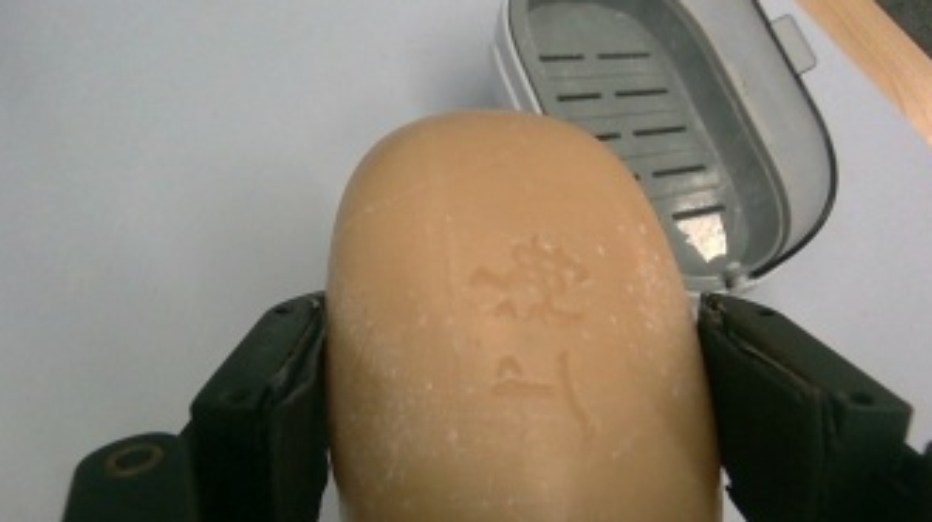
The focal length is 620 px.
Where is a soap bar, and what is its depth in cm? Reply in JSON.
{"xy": [521, 427], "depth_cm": 7.3}
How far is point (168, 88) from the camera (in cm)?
23.2
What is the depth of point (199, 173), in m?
0.224
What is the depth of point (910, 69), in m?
0.298
